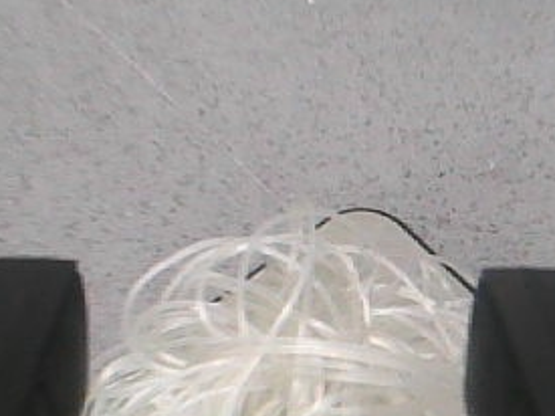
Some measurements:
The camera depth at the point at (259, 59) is 474 mm.
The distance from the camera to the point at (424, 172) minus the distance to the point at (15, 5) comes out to -90 mm.
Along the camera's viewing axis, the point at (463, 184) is 419 mm out.
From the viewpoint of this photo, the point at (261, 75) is 468 mm away.
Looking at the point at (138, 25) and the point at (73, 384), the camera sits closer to the point at (73, 384).
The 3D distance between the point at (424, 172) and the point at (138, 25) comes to 171 mm.
